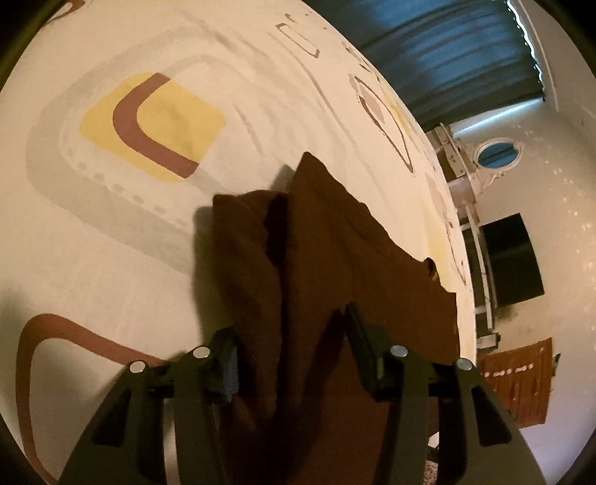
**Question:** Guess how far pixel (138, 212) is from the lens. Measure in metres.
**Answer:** It's roughly 0.083 metres from the lens.

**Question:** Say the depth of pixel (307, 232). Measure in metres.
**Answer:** Looks like 0.122 metres.

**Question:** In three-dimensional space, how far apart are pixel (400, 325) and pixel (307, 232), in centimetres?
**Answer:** It's about 14.2 centimetres.

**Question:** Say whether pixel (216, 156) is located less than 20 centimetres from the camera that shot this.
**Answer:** yes

